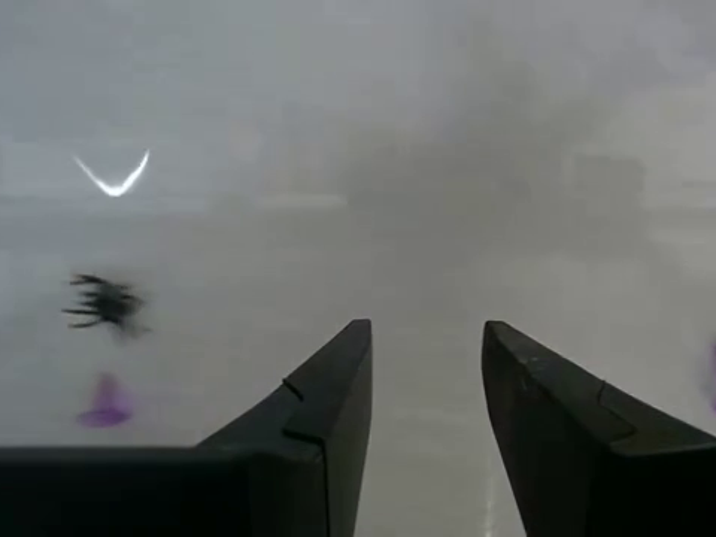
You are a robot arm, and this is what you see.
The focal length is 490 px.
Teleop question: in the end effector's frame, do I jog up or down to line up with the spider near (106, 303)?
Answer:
down
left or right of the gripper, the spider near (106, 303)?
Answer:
left
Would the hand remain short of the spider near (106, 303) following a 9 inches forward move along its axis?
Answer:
no
